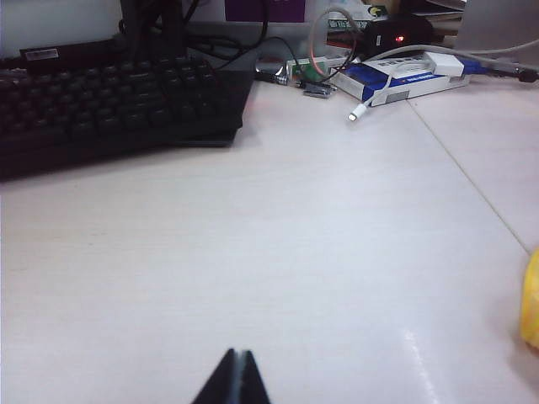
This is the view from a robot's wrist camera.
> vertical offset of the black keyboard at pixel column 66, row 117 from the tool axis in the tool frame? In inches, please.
1.0 in down
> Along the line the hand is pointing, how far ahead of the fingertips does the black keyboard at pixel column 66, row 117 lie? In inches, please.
roughly 11.5 in
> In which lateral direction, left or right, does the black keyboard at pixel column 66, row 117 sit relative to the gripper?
left
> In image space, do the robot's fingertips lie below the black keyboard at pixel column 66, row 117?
yes
